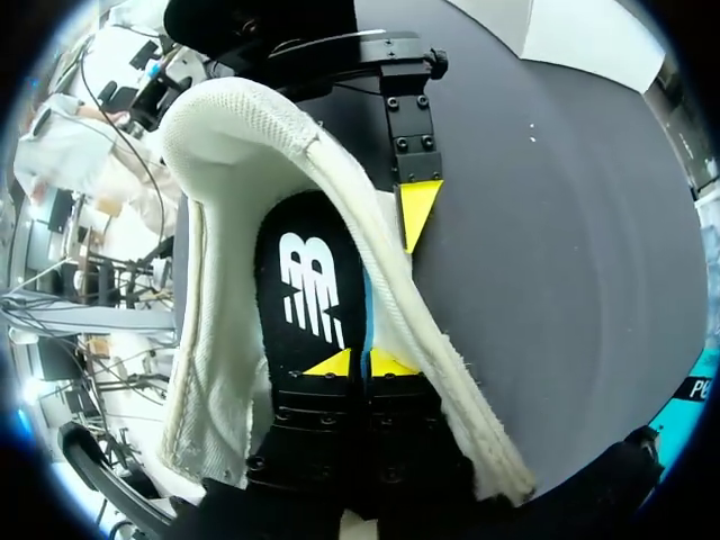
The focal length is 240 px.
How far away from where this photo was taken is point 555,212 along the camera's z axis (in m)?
0.12

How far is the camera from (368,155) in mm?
154

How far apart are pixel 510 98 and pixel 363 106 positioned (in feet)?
0.41

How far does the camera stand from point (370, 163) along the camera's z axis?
0.15 m

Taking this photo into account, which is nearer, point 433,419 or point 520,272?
point 433,419

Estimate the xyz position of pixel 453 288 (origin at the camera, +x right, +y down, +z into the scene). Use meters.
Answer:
(0.052, 0.013, 0.128)

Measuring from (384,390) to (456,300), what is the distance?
0.07 meters

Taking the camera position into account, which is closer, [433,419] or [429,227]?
[433,419]

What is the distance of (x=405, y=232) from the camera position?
11.2 cm

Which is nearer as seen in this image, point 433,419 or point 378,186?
point 433,419

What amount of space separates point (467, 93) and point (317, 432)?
231 mm

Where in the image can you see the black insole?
[309,293]

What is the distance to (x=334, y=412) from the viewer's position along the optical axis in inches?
2.83

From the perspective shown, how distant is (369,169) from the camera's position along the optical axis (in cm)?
15.1

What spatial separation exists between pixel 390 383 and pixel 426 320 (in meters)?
0.03

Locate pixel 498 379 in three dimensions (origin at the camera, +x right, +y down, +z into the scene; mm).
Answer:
(81, 67, 112)

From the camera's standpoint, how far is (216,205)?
7.9 centimetres

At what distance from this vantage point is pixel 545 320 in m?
0.11
